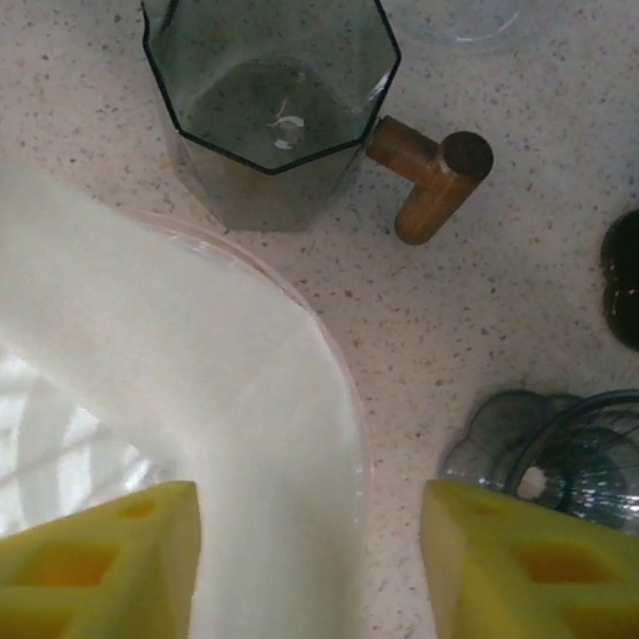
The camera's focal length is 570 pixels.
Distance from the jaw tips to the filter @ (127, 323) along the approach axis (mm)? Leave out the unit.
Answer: 29
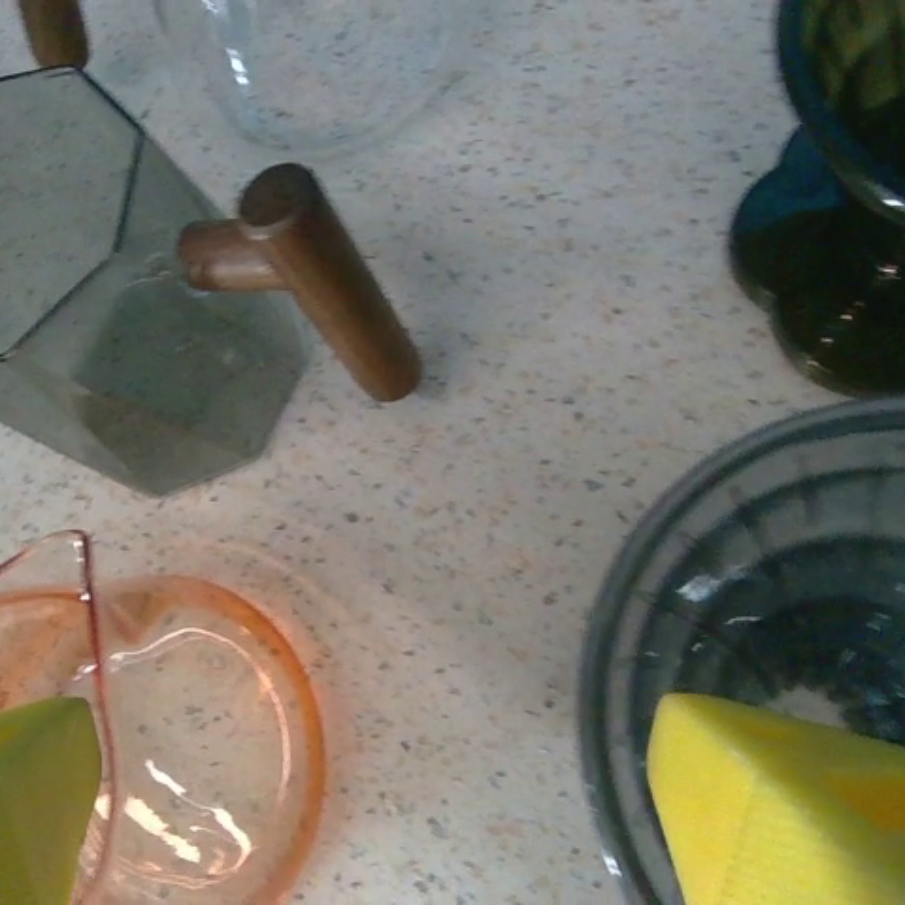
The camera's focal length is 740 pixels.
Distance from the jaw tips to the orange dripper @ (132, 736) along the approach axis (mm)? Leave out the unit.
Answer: 95
